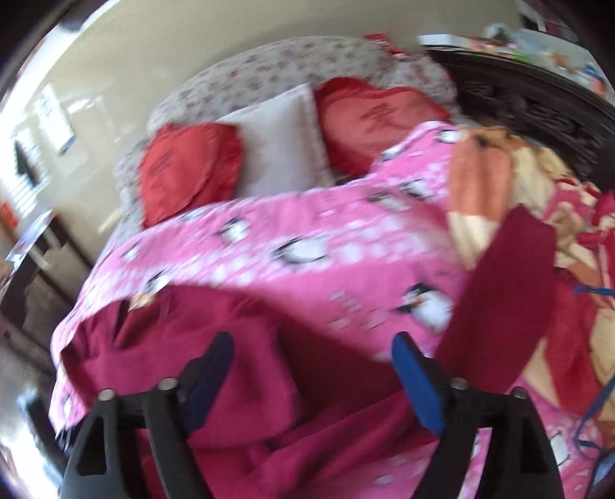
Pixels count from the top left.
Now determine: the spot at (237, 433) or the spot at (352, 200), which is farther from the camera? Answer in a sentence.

The spot at (352, 200) sits farther back.

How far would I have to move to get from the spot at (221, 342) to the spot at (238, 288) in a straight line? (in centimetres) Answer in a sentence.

They're about 11.9 cm apart.

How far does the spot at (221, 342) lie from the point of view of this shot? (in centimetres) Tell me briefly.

9.6 cm.

